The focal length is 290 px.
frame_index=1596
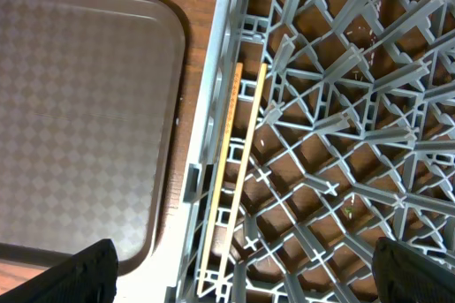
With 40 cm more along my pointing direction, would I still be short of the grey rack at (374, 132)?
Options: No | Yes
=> No
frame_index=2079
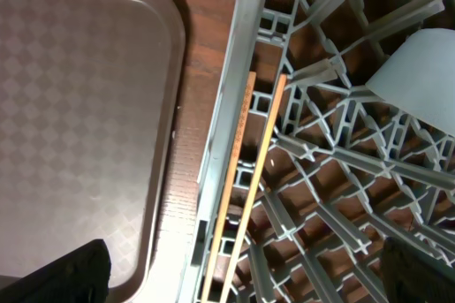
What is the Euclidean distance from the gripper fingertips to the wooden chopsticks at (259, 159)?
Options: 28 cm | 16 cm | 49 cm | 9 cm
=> 16 cm
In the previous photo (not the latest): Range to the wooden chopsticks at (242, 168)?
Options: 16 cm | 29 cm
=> 29 cm
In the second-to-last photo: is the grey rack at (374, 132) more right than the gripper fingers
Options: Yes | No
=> Yes
